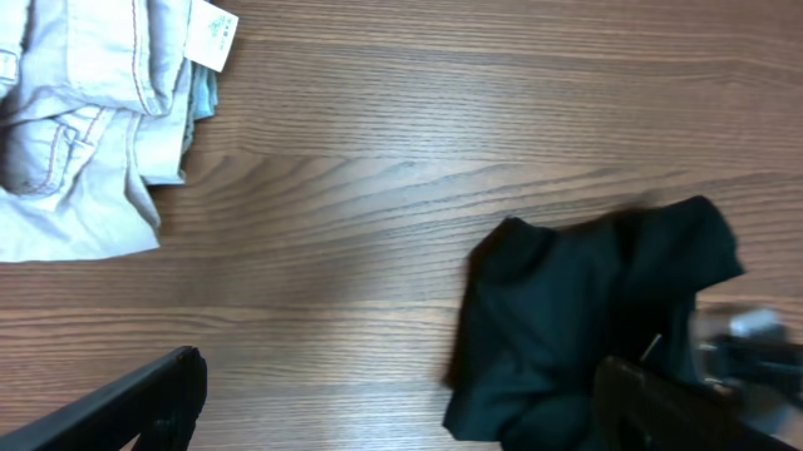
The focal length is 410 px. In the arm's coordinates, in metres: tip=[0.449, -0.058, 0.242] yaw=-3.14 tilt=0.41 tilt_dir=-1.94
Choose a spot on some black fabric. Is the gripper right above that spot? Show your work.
Black fabric: at (584, 288)
Spot straight below the gripper: (355, 244)
Error right in the image ≈ 0.191 m
Error up in the image ≈ -0.036 m
Image right, in the arm's axes = (cos(yaw), sin(yaw)) = (cos(-3.14), sin(-3.14)) = (-1.000, -0.002)
Image up, in the arm's axes = (-sin(yaw), cos(yaw)) = (0.002, -1.000)
Move = error right × image right + error up × image up = 0.191 × (-1.000, -0.002) + (-0.036) × (0.002, -1.000) = (-0.191, 0.036) m
Goal = tip + move = (0.449, -0.058) + (-0.191, 0.036) = (0.258, -0.022) m
Length of the move = √((-0.191)² + 0.036²) = 0.194 m
Lined up (within 0.02 m)? 0.194 ≥ 0.02, so no
